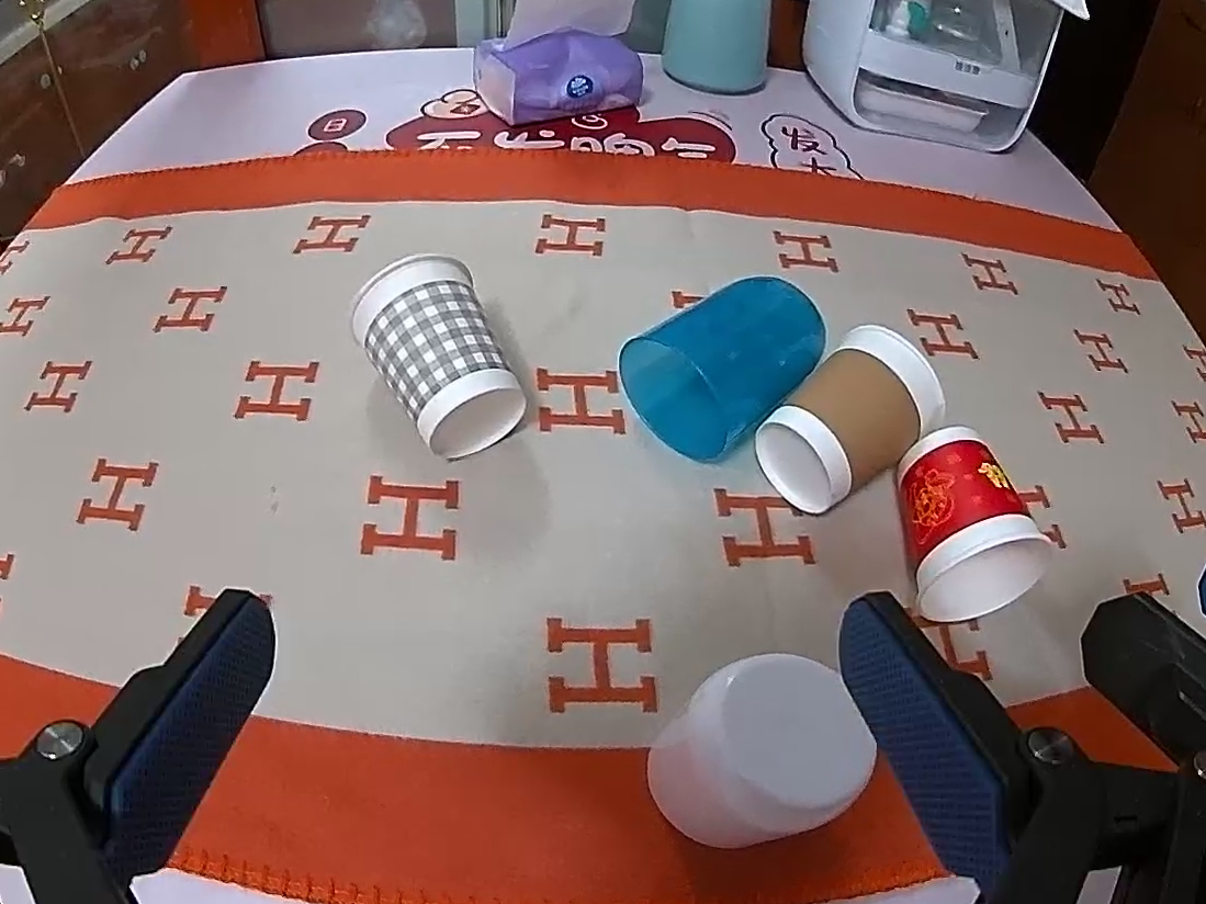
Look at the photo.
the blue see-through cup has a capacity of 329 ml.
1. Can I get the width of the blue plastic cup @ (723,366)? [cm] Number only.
6.8
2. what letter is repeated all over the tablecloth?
the letter h
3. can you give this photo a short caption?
several cups lie scattered on a cloth-covered table in front of a gripper.
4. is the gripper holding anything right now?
no, it looks empty
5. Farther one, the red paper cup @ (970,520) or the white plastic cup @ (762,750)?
red paper cup
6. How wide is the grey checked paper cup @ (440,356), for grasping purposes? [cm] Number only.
5.7
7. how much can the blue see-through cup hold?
329 ml
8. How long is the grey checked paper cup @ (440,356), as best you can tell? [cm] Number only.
10.4
